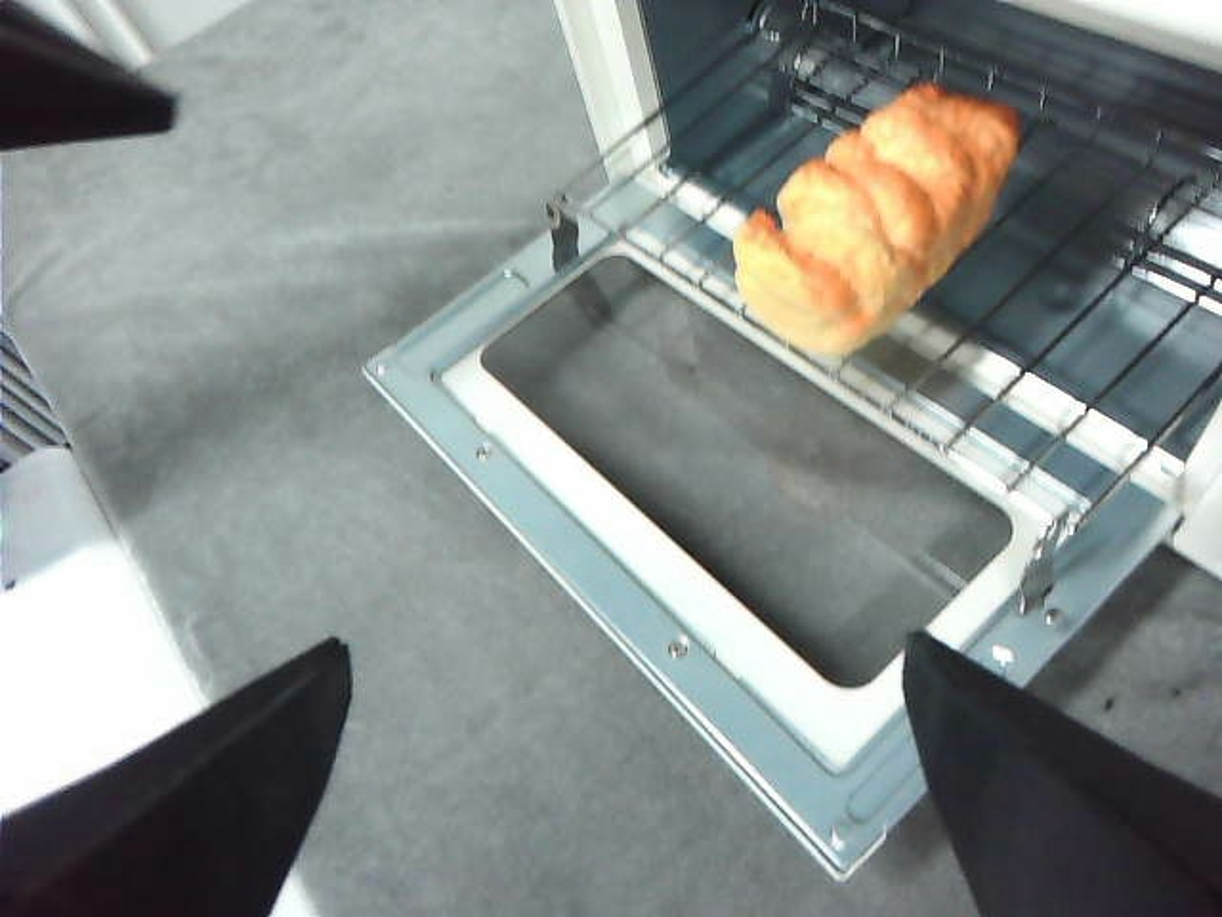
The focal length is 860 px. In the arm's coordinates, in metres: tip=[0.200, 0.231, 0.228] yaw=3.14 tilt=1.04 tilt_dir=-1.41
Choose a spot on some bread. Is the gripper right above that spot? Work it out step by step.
Bread: at (881, 214)
Where the gripper would land: (781, 914)
Gap right in the image ≈ 0.063 m
Gap up in the image ≈ 0.176 m
Image right, in the arm's axes = (cos(yaw), sin(yaw)) = (cos(3.14), sin(3.14)) = (-1.000, 0.002)
Image up, in the arm's axes = (-sin(yaw), cos(yaw)) = (-0.002, -1.000)
Move = gap right * image right + gap up * image up = 0.063 * (-1.000, 0.002) + 0.176 * (-0.002, -1.000) = (-0.063, -0.176) m
Goal = tip + move = (0.200, 0.231) + (-0.063, -0.176) = (0.137, 0.055) m
Length of the move = sqrt((-0.063)^2 + (-0.176)^2) = 0.187 m
Lined up (within 0.02 m)? 0.187 >= 0.02, so no
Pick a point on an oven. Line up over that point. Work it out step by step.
Oven: at (757, 507)
Where the gripper would land: (781, 914)
Gap right in the image ≈ 0.007 m, ignoring height (the point only appears left of the landing spot because of the viewpoint)
Gap up in the image ≈ 0.150 m
Image right, in the arm's axes = (cos(yaw), sin(yaw)) = (cos(3.14), sin(3.14)) = (-1.000, 0.002)
Image up, in the arm's axes = (-sin(yaw), cos(yaw)) = (-0.002, -1.000)
Move = gap right * image right + gap up * image up = 0.007 * (-1.000, 0.002) + 0.150 * (-0.002, -1.000) = (-0.007, -0.150) m
Goal = tip + move = (0.200, 0.231) + (-0.007, -0.150) = (0.193, 0.081) m
Length of the move = sqrt((-0.007)^2 + (-0.150)^2) = 0.150 m
Lined up before moving (within 0.02 m)? 0.150 >= 0.02, so no
